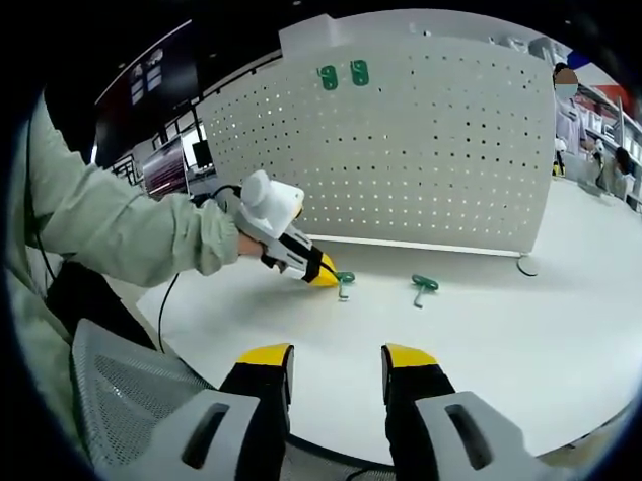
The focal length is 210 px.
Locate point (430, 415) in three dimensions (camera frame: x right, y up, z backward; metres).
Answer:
(0.031, -0.051, -0.041)

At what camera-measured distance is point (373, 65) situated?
23.2 centimetres

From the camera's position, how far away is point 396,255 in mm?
374

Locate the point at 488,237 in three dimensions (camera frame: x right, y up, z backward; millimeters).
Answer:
(298, 6, -299)

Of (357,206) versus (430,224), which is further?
(357,206)

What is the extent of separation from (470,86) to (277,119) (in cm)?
32.9

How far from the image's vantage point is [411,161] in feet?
0.979

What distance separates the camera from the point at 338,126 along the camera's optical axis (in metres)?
0.314

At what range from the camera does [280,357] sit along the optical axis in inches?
3.35

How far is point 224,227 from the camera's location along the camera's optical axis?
0.251 m

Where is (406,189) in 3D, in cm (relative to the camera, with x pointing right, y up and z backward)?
(13.9, 8.5, -32.8)

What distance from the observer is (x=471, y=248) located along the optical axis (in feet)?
1.071

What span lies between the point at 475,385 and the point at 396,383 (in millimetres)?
194

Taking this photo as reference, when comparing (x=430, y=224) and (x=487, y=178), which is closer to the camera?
(x=487, y=178)

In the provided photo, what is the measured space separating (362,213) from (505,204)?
0.868 ft

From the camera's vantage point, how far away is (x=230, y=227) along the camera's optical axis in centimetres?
25.4

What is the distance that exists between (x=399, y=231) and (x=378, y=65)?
0.292 meters

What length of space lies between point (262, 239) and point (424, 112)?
0.290 m

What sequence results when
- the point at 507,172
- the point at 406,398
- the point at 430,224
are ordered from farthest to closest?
the point at 430,224
the point at 507,172
the point at 406,398

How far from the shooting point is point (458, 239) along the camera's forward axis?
0.331 m

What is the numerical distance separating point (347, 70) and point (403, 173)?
0.190m

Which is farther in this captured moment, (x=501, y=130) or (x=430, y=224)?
(x=430, y=224)

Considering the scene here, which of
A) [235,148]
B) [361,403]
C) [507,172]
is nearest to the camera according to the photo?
[361,403]
